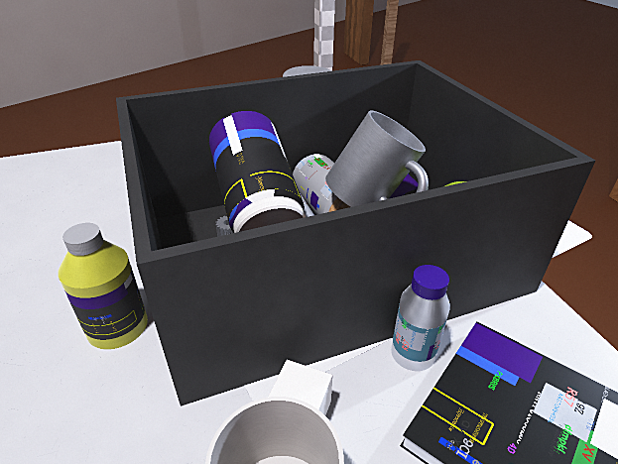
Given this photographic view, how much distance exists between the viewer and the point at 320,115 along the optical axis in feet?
2.014

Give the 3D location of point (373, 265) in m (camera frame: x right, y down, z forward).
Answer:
(0.055, 0.028, 0.385)

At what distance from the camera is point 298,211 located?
43.7 centimetres

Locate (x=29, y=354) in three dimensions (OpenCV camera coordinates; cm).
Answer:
(-27.4, 12.0, 44.5)

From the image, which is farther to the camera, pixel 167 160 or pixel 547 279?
pixel 547 279

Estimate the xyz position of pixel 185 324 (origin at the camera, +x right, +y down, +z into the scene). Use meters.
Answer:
(-0.094, 0.071, 0.346)

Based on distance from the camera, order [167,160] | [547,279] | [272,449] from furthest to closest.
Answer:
[547,279] > [167,160] > [272,449]

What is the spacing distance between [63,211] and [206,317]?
39.7 centimetres

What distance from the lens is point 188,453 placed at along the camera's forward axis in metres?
0.370

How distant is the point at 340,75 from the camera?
59.0 centimetres

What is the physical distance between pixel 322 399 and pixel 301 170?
33.0 cm

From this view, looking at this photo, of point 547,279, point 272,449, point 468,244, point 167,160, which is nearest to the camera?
point 272,449

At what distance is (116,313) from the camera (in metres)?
0.428

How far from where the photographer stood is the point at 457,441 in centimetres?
36.0

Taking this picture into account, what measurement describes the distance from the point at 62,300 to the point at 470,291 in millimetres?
439

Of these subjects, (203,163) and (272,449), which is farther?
(203,163)

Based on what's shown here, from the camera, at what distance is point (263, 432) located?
338mm

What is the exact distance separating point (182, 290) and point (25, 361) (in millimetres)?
232

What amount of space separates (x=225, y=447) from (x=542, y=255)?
364mm

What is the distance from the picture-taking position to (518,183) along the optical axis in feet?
1.282

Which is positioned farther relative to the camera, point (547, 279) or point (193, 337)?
point (547, 279)

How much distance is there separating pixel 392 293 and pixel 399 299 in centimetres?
1.4

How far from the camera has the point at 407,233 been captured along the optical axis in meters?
0.376
